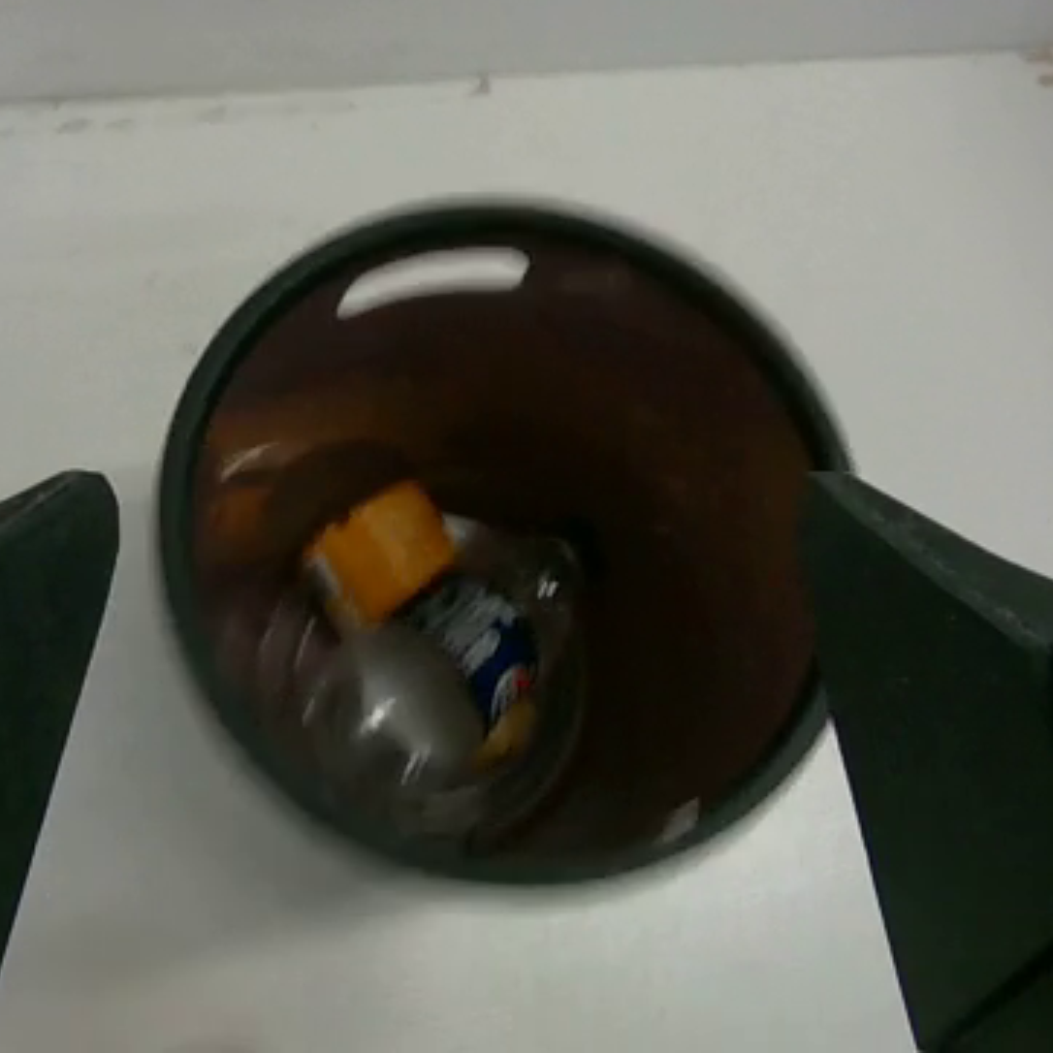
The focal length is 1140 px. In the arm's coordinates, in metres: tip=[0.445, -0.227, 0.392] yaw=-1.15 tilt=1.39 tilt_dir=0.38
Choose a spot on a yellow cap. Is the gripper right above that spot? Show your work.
Yellow cap: pixel (367, 580)
Going straight down, the gripper lands at: (322, 835)
Offset right in the picture ~ 0.010 m
Offset up in the picture ~ 0.090 m
Picture right, in the arm's axes = (cos(yaw), sin(yaw)) = (cos(-1.15), sin(-1.15)) = (0.408, -0.913)
Picture up, in the arm's axes = (-sin(yaw), cos(yaw)) = (0.913, 0.408)
Move = offset right * picture right + offset up * picture up = 0.010 * (0.408, -0.913) + 0.090 * (0.913, 0.408) = (0.086, 0.028) m
New position = tip + move = (0.445, -0.227) + (0.086, 0.028) = (0.531, -0.199) m
Length of the move = sqrt(0.086**2 + 0.028**2) = 0.090 m
Lined up (within 0.02 m)? 0.090 >= 0.02, so no
